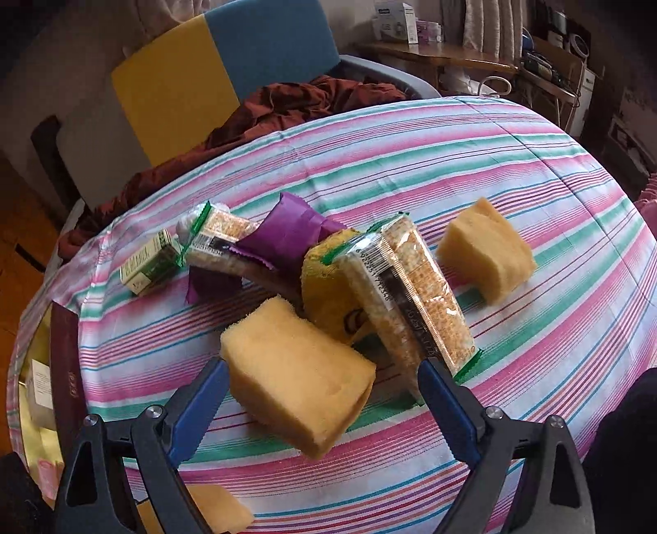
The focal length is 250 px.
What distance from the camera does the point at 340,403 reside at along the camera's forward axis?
0.361ft

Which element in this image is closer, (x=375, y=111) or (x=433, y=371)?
(x=433, y=371)

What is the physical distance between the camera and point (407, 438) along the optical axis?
5.01 inches

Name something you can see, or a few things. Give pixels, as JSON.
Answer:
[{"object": "dark red booklet", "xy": [66, 370]}, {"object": "clear cracker pack", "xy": [415, 304]}]

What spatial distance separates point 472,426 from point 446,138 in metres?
0.34

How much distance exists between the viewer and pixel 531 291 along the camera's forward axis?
0.498 ft

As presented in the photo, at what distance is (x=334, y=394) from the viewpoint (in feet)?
0.37

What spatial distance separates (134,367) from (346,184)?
28.3 cm

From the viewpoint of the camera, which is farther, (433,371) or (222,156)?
(222,156)

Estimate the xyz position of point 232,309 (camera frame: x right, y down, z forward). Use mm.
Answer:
(-74, 19, 197)

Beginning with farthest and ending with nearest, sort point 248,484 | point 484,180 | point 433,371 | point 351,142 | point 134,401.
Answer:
point 351,142
point 484,180
point 134,401
point 248,484
point 433,371

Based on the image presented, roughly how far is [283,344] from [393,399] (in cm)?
7.9

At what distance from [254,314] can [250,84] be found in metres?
0.83

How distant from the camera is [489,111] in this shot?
0.964ft

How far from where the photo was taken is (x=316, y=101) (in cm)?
44.4

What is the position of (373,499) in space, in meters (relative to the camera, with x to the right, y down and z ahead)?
(0.030, 0.129, 0.111)

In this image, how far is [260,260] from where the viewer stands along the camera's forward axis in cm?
16.2

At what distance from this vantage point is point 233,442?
0.470ft
